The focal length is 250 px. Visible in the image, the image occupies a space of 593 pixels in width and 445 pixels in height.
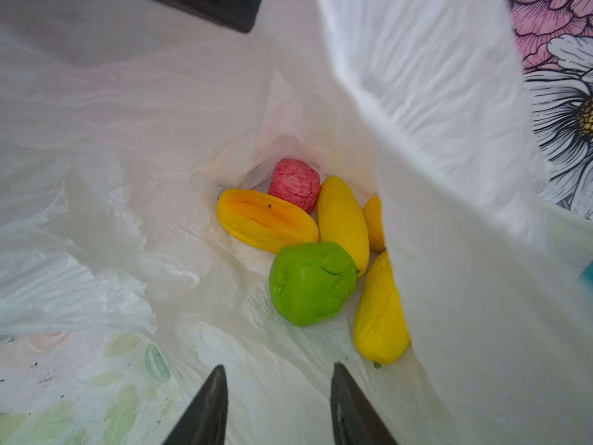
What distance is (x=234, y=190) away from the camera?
282mm

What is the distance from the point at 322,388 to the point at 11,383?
0.787 feet

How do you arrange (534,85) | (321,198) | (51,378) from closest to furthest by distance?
(51,378) < (321,198) < (534,85)

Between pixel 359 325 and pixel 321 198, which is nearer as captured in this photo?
pixel 359 325

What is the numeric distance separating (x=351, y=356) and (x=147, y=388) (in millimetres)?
172

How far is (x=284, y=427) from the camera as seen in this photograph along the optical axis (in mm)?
182

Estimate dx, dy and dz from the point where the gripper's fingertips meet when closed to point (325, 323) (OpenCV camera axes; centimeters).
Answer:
(3.4, 3.7, 14.6)

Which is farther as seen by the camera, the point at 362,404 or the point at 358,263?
the point at 358,263

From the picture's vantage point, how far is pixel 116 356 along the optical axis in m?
0.193

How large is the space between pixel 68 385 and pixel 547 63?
660mm

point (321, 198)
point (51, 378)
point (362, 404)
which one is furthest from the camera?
point (321, 198)

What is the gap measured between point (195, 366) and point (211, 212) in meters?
0.164

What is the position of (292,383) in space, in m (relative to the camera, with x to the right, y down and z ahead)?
(-0.004, 0.125, 0.202)

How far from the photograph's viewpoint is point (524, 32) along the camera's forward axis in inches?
15.44

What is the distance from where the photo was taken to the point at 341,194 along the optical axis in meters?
0.287

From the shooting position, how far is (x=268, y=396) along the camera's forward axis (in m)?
0.193

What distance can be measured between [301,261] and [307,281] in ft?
0.057

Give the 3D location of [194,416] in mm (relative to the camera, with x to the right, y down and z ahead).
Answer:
(-28, 50, 65)

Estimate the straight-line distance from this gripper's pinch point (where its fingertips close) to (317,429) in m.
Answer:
0.131

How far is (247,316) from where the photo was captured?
0.232m

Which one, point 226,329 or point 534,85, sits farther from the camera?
point 534,85

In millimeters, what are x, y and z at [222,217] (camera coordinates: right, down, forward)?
(-85, -5, 281)

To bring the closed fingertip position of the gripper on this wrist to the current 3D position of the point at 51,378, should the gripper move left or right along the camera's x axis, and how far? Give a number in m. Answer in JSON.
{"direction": "left", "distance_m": 0.184}

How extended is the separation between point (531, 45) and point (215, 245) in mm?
515

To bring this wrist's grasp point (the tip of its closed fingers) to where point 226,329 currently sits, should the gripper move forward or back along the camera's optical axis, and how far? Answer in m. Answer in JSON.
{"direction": "forward", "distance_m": 0.129}

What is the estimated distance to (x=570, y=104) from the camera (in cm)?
39.4

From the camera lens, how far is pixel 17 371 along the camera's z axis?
174mm
